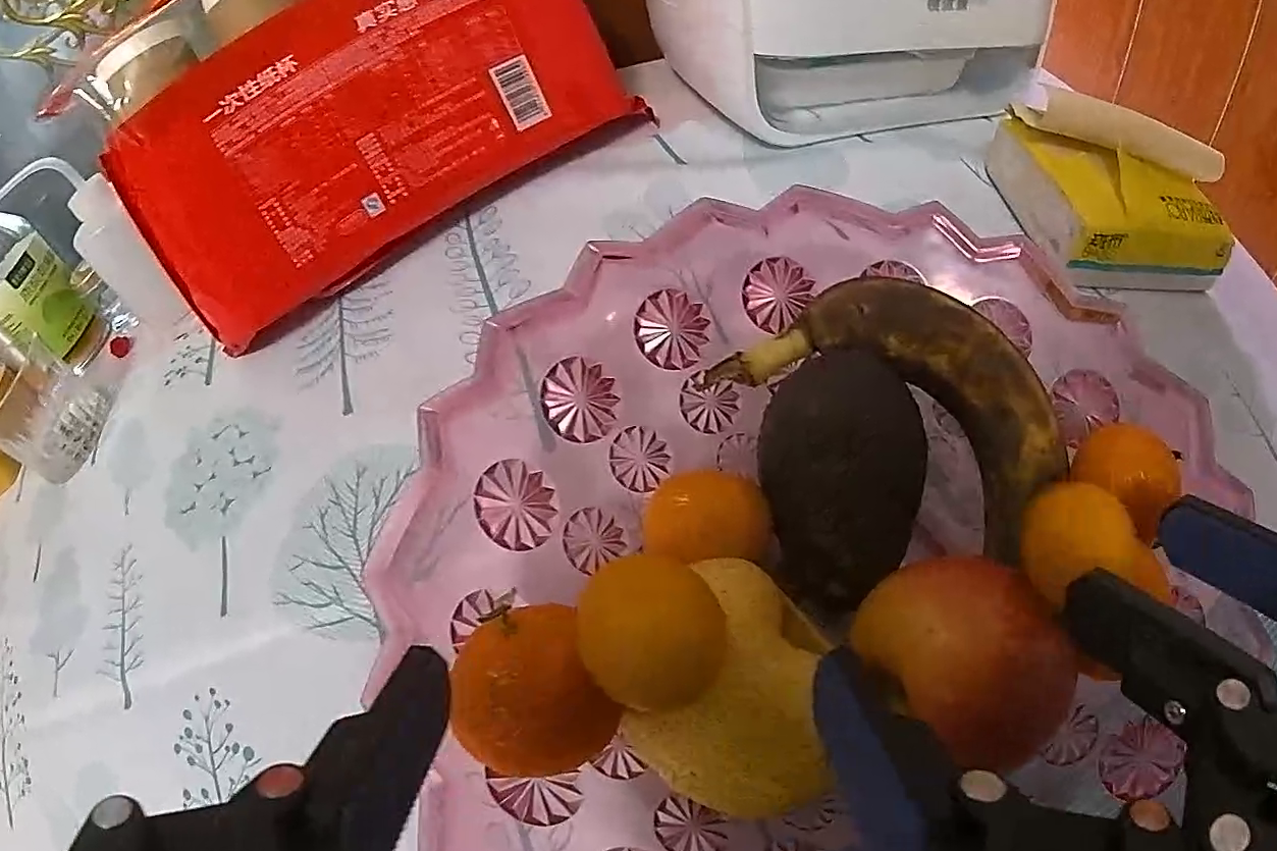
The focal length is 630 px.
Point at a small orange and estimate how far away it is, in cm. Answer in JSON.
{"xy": [649, 629], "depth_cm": 12.3}
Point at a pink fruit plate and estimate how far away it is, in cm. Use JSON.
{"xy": [526, 375], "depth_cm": 20.2}
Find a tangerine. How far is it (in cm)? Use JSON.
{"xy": [526, 691], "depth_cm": 13.3}
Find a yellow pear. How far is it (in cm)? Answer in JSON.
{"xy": [735, 725], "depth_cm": 13.8}
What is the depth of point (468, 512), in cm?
18.6
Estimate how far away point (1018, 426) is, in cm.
17.3
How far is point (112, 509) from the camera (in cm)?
29.0
